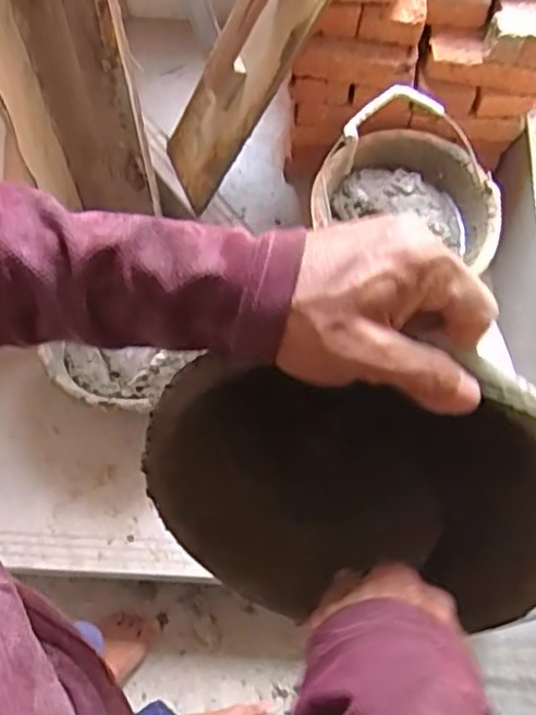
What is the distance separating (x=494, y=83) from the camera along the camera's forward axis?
3.193ft

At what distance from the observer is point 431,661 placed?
0.962ft

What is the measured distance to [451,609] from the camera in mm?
347

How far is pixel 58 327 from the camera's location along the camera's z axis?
0.32m

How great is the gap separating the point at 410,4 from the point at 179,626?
1041 millimetres

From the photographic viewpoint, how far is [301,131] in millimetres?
1080

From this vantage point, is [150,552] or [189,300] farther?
[150,552]

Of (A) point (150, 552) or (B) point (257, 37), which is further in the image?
(A) point (150, 552)

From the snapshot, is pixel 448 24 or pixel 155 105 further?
pixel 155 105

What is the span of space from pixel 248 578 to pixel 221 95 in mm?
778

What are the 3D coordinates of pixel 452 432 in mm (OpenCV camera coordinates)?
(144, 59, 548)

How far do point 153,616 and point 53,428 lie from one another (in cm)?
38.4

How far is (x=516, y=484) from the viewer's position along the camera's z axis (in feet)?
1.74

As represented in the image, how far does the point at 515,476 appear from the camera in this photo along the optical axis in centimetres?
53.2

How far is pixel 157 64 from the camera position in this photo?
1288mm

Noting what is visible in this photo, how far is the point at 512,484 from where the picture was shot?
0.53 m

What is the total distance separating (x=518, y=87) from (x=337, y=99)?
0.804 ft

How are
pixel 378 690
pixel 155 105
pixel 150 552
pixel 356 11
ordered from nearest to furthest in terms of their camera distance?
pixel 378 690 < pixel 356 11 < pixel 150 552 < pixel 155 105

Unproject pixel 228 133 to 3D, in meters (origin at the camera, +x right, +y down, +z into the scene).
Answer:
(-0.061, -0.336, 1.047)

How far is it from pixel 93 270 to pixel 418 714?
225mm

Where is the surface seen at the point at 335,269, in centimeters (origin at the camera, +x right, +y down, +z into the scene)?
(2.9, -3.8, 30.1)

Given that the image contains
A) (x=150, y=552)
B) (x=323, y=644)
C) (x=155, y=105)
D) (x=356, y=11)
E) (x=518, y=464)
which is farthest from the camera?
(x=155, y=105)

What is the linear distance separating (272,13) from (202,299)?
0.76 metres
